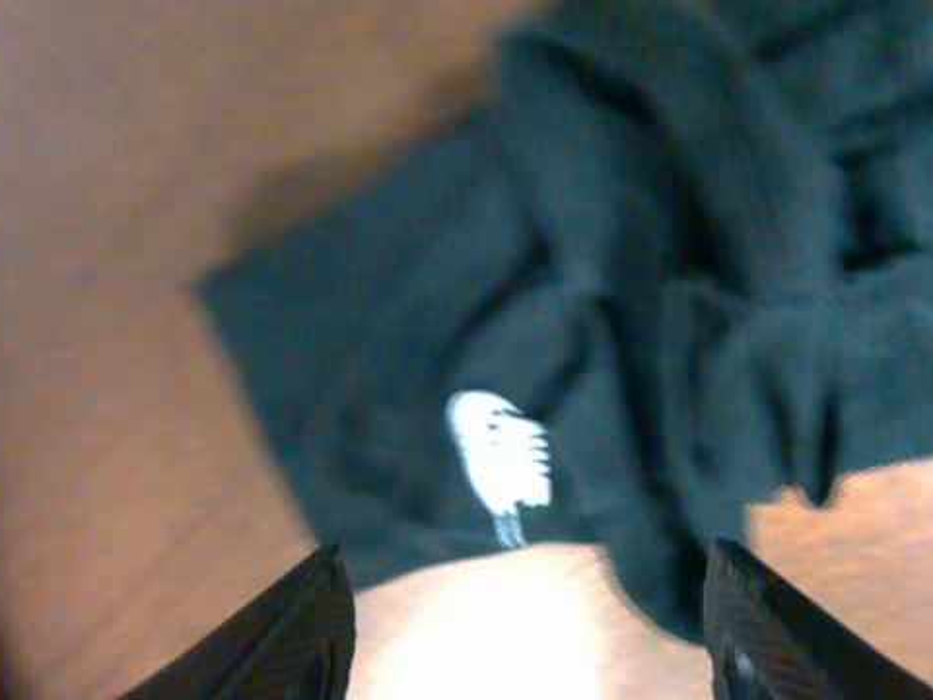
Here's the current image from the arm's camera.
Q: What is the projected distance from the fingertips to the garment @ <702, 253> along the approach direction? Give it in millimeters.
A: 122
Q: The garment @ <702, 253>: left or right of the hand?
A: right
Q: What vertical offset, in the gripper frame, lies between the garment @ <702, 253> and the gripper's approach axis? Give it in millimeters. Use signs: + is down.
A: -12
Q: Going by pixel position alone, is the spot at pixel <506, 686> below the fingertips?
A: yes
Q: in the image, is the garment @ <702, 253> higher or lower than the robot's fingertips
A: higher
